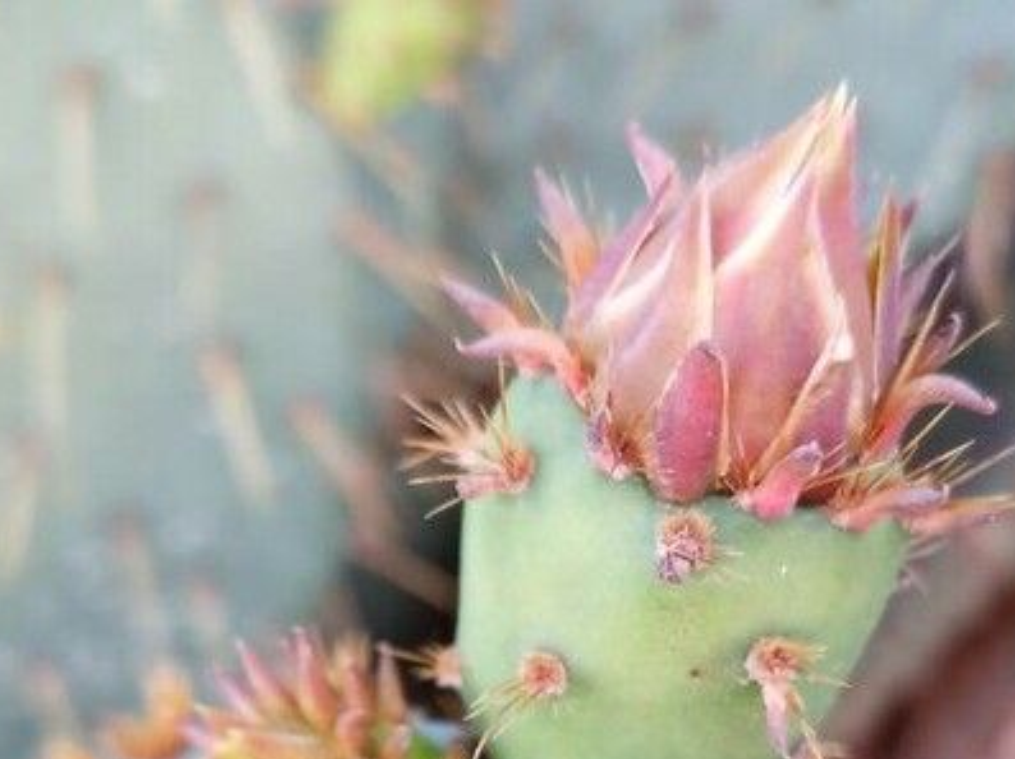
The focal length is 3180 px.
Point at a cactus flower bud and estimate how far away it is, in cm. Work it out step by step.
Position in the image: (750, 330)
Edge pixels: (458, 284), (990, 407)
Span in the image = √((990 − 458)² + (407 − 284)²) = 546 px
Physical span ≈ 3.7 cm
Distance = focal length × physical span ÷ span in the image = 3180 × 3.7 ÷ 546 = 21.5 cm
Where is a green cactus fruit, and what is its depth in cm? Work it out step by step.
Position in the image: (648, 629)
Edge pixels: (469, 578), (842, 681)
Span in the image = √((842 − 469)² + (681 − 578)²) = 387 px
Physical span ≈ 2.8 cm
Distance = focal length × physical span ÷ span in the image = 3180 × 2.8 ÷ 387 = 23.0 cm
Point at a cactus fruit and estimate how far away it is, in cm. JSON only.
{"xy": [699, 481], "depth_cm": 21.8}
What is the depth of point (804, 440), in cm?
21.6
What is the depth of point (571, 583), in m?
0.227
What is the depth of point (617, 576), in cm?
22.4
